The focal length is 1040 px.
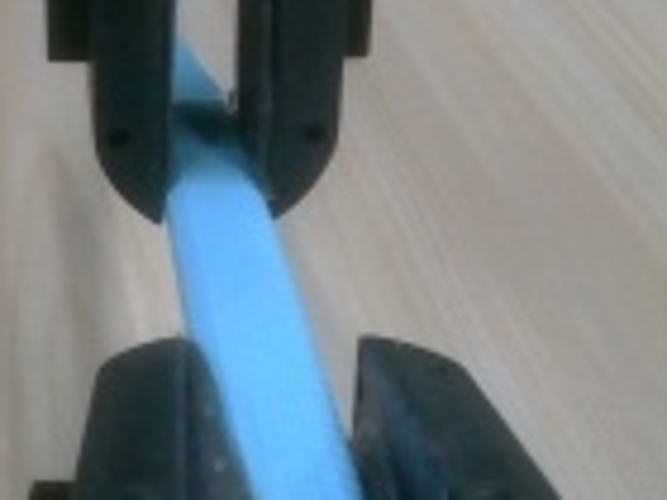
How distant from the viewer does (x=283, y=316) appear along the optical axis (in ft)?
0.304

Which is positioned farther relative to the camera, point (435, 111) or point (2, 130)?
point (435, 111)

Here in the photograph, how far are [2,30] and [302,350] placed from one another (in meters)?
0.210

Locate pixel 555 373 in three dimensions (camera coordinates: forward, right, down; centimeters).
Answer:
(20.0, 4.0, 2.4)

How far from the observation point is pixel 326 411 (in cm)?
8.5

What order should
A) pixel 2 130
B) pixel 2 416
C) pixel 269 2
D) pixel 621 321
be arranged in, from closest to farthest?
pixel 269 2, pixel 2 416, pixel 621 321, pixel 2 130

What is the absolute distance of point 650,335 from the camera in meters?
0.211

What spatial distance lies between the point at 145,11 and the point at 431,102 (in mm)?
159

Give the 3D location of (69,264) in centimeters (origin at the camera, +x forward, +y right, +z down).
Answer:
(20.5, -5.4, 0.3)

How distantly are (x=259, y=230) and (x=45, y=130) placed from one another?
0.136m

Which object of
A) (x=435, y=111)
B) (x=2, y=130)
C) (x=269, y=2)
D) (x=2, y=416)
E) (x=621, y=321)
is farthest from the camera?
(x=435, y=111)

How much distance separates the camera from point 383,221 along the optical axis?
0.749 feet

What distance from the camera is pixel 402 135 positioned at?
0.832 ft

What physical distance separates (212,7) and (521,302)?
13.0 cm

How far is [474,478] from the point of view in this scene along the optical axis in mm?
71

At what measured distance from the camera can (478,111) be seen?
10.45 inches

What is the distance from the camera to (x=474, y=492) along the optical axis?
0.069 metres

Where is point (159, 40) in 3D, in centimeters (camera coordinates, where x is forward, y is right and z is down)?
(11.6, -2.0, -2.3)

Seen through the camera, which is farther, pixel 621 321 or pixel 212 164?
pixel 621 321

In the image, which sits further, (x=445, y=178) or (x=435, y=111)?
(x=435, y=111)

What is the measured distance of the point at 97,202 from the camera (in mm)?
221

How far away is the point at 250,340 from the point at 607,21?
24.3 centimetres

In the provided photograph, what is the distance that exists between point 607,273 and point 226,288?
5.22 inches
